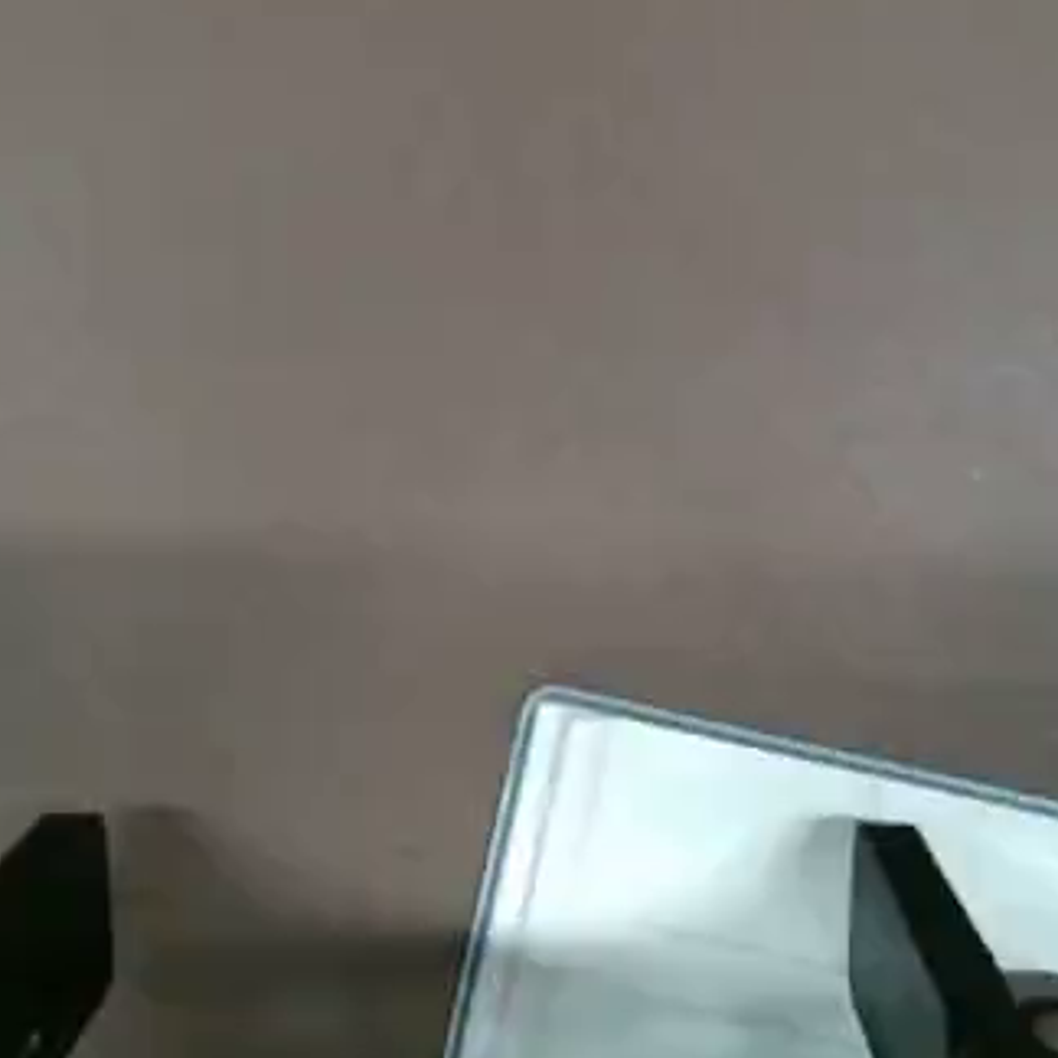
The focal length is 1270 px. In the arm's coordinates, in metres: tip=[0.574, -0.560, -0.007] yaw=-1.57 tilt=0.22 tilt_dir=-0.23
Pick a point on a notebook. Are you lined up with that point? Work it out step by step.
Notebook: at (654, 1036)
Where the gripper would land: (487, 837)
Error right in the picture ≈ 0.020 m
Error up in the picture ≈ -0.021 m
Picture right, in the arm's axes = (cos(yaw), sin(yaw)) = (cos(-1.57), sin(-1.57)) = (0.001, -1.000)
Picture up, in the arm's axes = (-sin(yaw), cos(yaw)) = (1.000, 0.001)
Move = error right * picture right + error up * picture up = 0.020 * (0.001, -1.000) + (-0.021) * (1.000, 0.001) = (-0.021, -0.020) m
Goal = tip + move = (0.574, -0.560) + (-0.021, -0.020) = (0.553, -0.580) m
Distance to move = sqrt((-0.021)^2 + (-0.020)^2) = 0.029 m
Lined up (within 0.02 m)? 0.029 >= 0.02, so no
